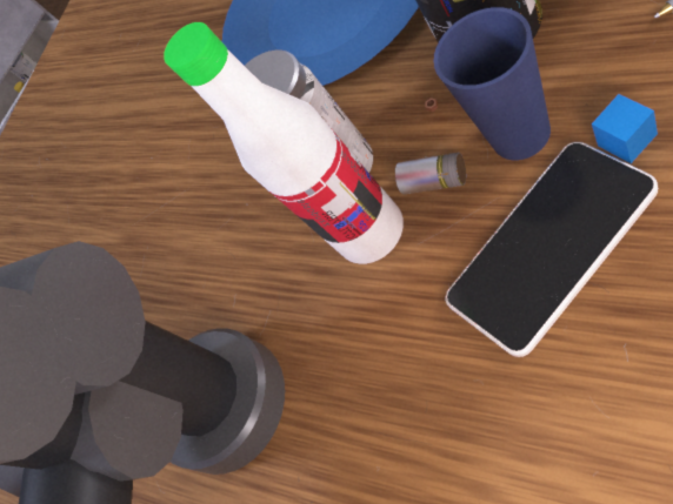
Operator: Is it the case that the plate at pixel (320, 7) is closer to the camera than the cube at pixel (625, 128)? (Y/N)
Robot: N
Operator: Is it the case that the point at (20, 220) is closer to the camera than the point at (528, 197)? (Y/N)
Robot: N
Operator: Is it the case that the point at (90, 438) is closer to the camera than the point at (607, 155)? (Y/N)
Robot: Y
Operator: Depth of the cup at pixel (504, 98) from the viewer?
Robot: 43.4 cm, roughly.
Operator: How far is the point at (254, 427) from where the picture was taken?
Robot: About 48.7 cm from the camera.
